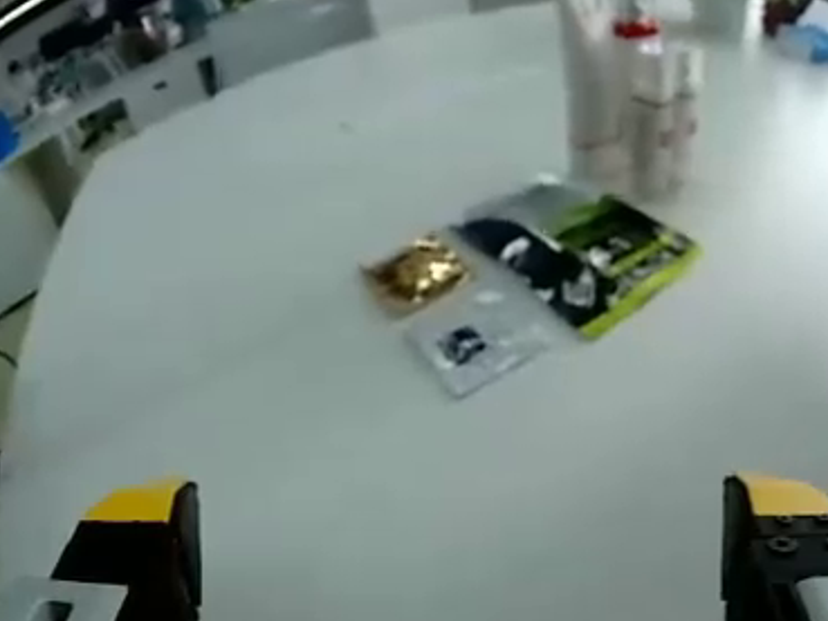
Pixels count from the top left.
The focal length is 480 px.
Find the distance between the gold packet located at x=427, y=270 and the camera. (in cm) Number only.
32.9
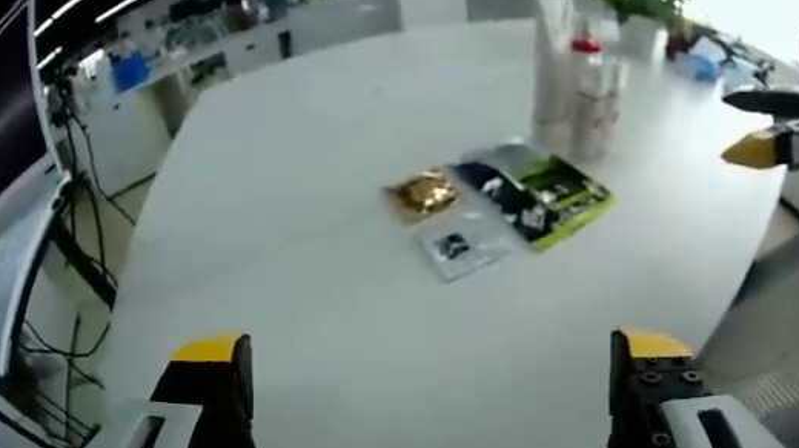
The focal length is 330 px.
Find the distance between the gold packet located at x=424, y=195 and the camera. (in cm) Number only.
32.9
